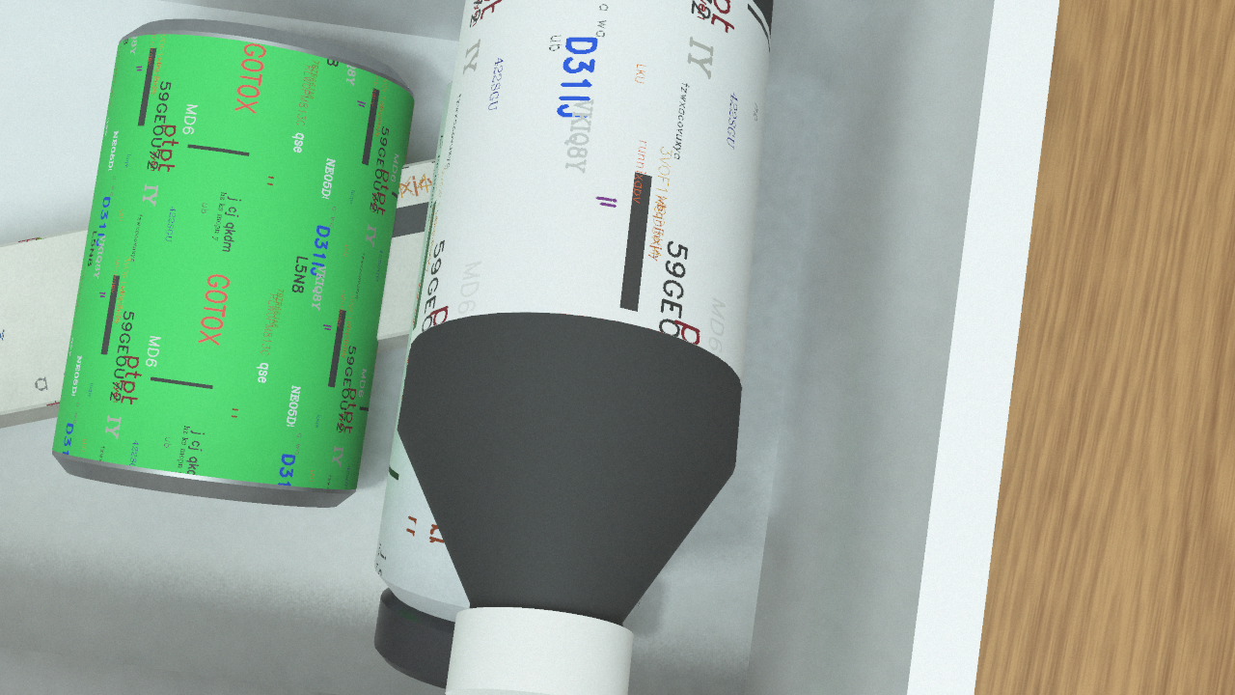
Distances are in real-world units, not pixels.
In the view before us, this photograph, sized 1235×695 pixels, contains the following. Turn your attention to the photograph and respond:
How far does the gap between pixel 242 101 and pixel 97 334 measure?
0.209 ft

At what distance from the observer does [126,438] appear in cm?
35.3

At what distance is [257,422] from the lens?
1.169 feet

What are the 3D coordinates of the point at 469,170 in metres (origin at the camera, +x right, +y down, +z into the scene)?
(-0.026, -0.030, 0.267)

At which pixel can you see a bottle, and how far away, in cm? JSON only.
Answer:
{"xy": [583, 319], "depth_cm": 24.9}

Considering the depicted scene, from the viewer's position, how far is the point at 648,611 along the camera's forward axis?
0.422 m

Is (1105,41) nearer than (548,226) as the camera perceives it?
No

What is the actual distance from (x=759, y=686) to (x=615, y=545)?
0.149 metres

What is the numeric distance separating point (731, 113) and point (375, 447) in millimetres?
187

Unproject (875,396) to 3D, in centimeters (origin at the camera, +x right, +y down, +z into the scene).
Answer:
(4.4, 0.8, 26.8)

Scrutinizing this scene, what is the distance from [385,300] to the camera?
1.280ft

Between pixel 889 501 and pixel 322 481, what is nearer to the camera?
pixel 889 501

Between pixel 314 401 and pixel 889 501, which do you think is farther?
pixel 314 401

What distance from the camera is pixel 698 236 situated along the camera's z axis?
26.1cm

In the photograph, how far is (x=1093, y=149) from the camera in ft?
1.422

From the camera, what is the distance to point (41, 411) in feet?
1.318

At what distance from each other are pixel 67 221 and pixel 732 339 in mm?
240

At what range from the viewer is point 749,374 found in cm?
42.6
